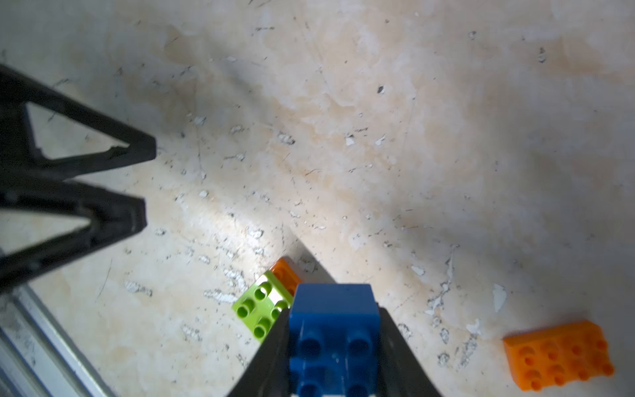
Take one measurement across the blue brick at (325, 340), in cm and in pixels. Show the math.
True size ≈ 3.0 cm
Edges: (289, 340), (378, 340)
Apparent size = 378 - 289 = 89 px
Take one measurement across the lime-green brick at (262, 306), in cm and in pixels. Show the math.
True size ≈ 3.5 cm
Edges: (245, 324), (283, 286)
Apparent size = √((283 - 245)² + (324 - 286)²) = 54 px
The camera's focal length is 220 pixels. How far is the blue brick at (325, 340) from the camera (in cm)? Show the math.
Depth = focal length × true size / apparent size = 220 × 3.0 / 89 = 7.4 cm
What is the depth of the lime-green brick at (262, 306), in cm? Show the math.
Depth = focal length × true size / apparent size = 220 × 3.5 / 54 = 14.3 cm
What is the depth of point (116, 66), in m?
0.198
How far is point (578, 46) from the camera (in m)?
0.163
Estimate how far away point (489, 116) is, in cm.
16.9
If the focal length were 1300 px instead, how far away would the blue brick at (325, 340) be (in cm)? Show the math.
Depth = focal length × true size / apparent size = 1300 × 3.0 / 89 = 43.8 cm
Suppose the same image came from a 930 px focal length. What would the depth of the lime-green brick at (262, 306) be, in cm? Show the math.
Depth = focal length × true size / apparent size = 930 × 3.5 / 54 = 60.3 cm
